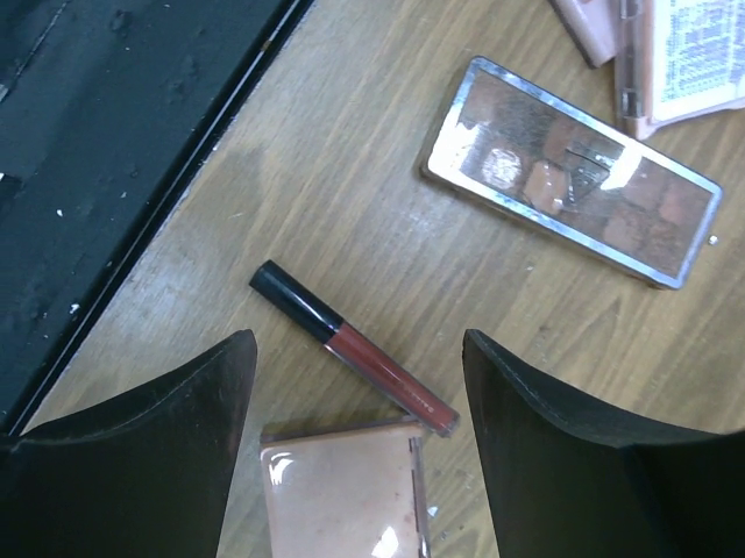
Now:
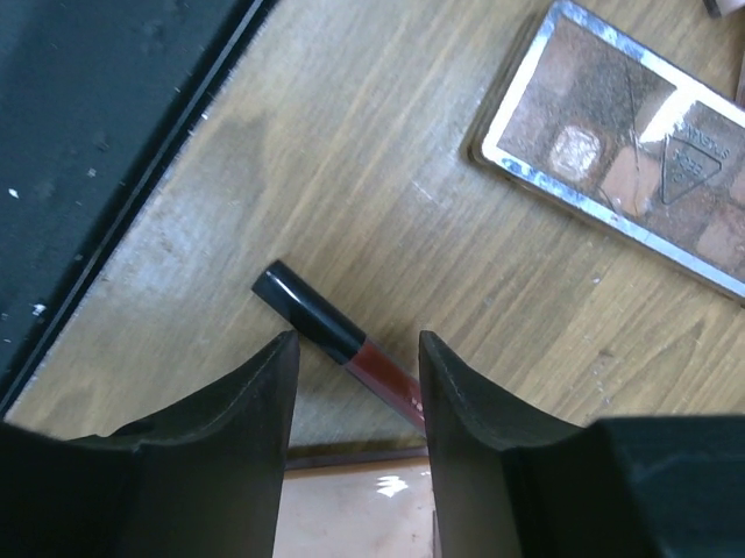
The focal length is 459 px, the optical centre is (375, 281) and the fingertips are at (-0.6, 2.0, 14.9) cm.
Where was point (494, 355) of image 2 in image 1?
[453, 333]
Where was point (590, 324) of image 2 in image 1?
[529, 305]
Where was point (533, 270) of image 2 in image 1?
[478, 261]
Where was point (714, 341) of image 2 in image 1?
[630, 315]
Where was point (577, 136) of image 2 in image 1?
[502, 156]
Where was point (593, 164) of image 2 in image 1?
[516, 176]
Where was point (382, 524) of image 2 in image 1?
[368, 484]
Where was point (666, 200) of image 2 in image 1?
[573, 200]
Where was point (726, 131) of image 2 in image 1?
[611, 148]
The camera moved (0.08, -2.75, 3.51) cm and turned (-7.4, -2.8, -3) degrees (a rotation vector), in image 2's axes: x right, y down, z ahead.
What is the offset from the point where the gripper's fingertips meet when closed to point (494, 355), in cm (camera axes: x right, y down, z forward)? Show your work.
Match in image 1: (453, 333)
Lens distortion: small
With the camera's turn undone = (453, 333) rotated by (7.4, 2.8, 3) degrees = (474, 278)
Shift in y = 278 − 355 = -77 px
Pixels from centre = 278 − 281 = -3 px
Depth = (focal length × move down − pixels from centre × move ahead) ÷ shift = (459 × (-2.75) − (-3) × 3.51) ÷ (-77) = (-1262.25 − (-10.53)) ÷ (-77) = -1251.72 ÷ (-77) = 16.3 cm
Right of the camera = (x − centre x) × depth ÷ focal length = (494 − 375) × 16.3 ÷ 459 = 4.2 cm
Down from the camera = (y − centre y) × depth ÷ focal length = (355 − 281) × 16.3 ÷ 459 = 2.6 cm
Offset = (right, down, depth) − fingertips = (4.2, 2.6, 16.3) − (-0.6, 2.0, 14.9) = (4.8, 0.6, 1.4) cm
Between the fingers? maybe
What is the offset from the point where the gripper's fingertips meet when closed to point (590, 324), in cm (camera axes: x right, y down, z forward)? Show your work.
Match in image 1: (529, 305)
Lens distortion: small
With the camera's turn undone = (529, 305) rotated by (7.4, 2.8, 3) degrees = (555, 254)
Shift in y = 254 − 324 = -70 px
Pixels from centre = 254 − 281 = -27 px
Depth = (focal length × move down − pixels from centre × move ahead) ÷ shift = (459 × (-2.75) − (-27) × 3.51) ÷ (-70) = (-1262.25 − (-94.77)) ÷ (-70) = -1167.48 ÷ (-70) = 16.7 cm
Right of the camera = (x − centre x) × depth ÷ focal length = (590 − 375) × 16.7 ÷ 459 = 7.8 cm
Down from the camera = (y − centre y) × depth ÷ focal length = (324 − 281) × 16.7 ÷ 459 = 1.6 cm
Offset = (right, down, depth) − fingertips = (7.8, 1.6, 16.7) − (-0.6, 2.0, 14.9) = (8.4, -0.4, 1.8) cm
Between the fingers? no
